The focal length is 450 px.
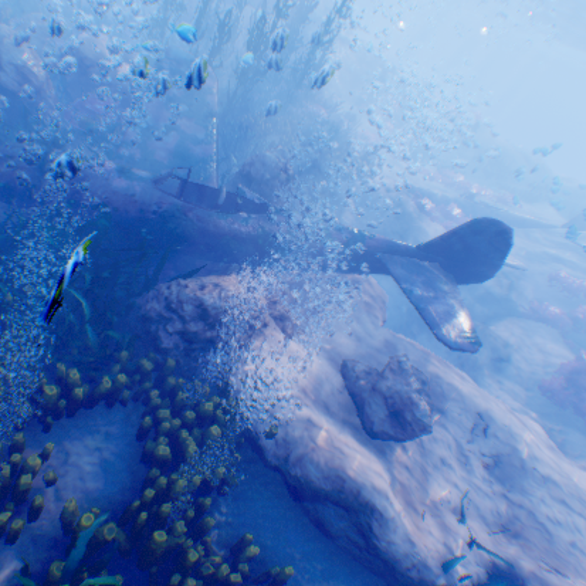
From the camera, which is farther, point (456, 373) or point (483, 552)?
point (456, 373)

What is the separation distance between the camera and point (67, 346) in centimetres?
663

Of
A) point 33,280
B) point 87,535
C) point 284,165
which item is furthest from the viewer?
point 284,165

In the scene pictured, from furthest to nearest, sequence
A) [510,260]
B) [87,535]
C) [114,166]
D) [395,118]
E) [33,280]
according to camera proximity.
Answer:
[395,118] > [510,260] > [114,166] > [33,280] > [87,535]

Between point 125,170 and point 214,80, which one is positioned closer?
point 125,170

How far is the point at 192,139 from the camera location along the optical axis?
11594 millimetres

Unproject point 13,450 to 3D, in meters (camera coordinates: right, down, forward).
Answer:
(-3.23, 1.79, 5.17)

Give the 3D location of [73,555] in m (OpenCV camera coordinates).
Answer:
(-2.15, 2.52, 4.51)

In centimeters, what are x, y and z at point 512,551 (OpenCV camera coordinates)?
(328, 384, 760)

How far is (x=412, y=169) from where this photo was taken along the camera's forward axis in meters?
27.0

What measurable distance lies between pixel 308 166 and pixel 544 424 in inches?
434

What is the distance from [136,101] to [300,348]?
9412 millimetres

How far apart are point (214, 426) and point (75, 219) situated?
4.55 m

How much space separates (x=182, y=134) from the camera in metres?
11.5

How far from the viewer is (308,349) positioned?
8520 mm

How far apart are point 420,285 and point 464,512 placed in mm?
3978

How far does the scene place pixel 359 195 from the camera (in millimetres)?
19047

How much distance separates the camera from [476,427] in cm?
915

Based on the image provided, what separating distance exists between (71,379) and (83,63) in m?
10.2

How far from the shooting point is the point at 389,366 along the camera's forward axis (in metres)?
7.99

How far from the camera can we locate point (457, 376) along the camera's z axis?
32.4 feet

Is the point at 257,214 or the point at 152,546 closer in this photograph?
the point at 152,546

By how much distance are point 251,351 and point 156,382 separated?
5.30 ft
